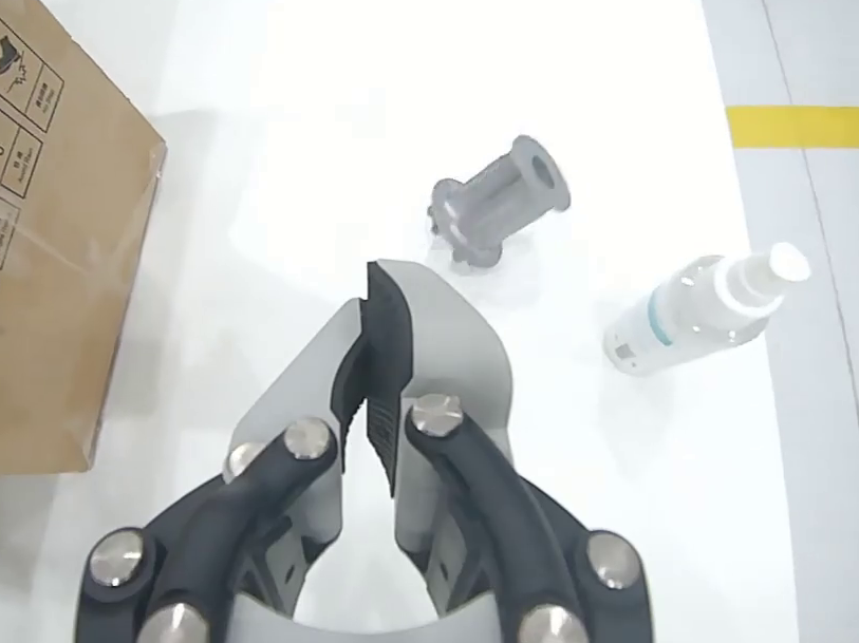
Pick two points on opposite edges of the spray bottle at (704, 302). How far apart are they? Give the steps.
True span ≈ 3.8 cm
Endpoints: (692, 262), (720, 350)
Span in pixels = √((720 - 692)² + (350 - 262)²) = 92 px
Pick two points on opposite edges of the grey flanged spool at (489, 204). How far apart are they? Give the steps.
True span ≈ 7.4 cm
Endpoints: (444, 240), (551, 157)
Span in pixels = √((551 - 444)² + (240 - 157)²) = 135 px
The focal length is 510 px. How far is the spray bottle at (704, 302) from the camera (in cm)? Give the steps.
Depth = focal length × true span / span in pixels = 510 × 3.8 / 92 = 21.1 cm
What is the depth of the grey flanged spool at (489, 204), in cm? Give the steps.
Depth = focal length × true span / span in pixels = 510 × 7.4 / 135 = 28.0 cm
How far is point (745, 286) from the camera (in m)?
0.18
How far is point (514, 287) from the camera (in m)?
0.32
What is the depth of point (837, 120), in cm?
94.5
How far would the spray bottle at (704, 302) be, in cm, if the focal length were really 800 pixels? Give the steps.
Depth = focal length × true span / span in pixels = 800 × 3.8 / 92 = 33.0 cm
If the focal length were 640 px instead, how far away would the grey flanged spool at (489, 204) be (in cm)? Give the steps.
Depth = focal length × true span / span in pixels = 640 × 7.4 / 135 = 35.1 cm
